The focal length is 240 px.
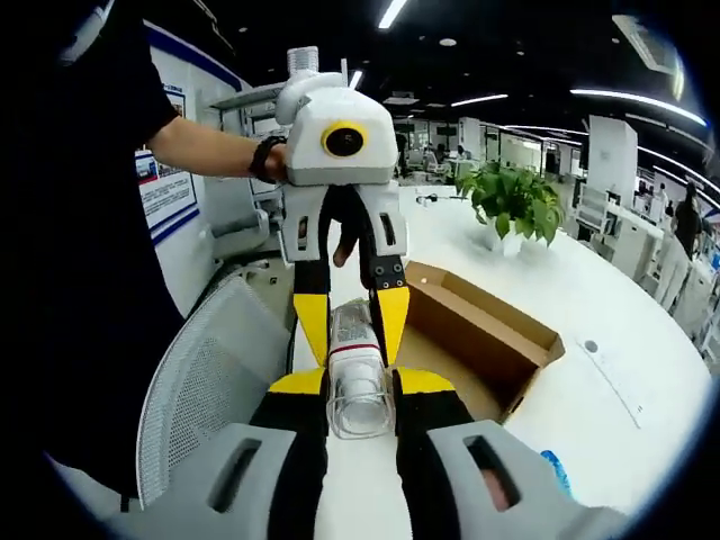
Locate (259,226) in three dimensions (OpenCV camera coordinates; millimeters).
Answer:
(-948, -367, 2046)

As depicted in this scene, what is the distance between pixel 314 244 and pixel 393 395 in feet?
0.34

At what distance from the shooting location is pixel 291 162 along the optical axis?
0.455 feet

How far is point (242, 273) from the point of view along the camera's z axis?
208.4 centimetres

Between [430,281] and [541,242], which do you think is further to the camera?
[541,242]

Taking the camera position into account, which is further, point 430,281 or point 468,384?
point 430,281

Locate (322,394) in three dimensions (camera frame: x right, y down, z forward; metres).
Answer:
(-0.016, 0.051, 0.084)

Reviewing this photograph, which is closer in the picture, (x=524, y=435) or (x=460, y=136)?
(x=524, y=435)

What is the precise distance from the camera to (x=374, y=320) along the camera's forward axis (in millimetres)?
145

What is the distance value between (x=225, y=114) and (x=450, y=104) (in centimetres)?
522.9

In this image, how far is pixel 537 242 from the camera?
78.7 centimetres

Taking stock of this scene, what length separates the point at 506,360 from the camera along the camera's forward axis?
27.7cm

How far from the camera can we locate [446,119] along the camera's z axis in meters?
5.10

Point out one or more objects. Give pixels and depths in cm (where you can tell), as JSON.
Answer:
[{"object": "potted plant", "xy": [513, 198], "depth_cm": 55.5}, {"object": "white table", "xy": [630, 371]}, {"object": "open brown shoe box", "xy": [486, 338], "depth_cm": 30.5}, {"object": "clear cap", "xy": [359, 396]}]

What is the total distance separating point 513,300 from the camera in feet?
1.61

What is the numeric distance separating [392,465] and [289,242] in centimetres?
28.9

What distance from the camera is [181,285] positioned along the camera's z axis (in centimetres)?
153.2

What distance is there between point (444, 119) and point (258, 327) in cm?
660.9
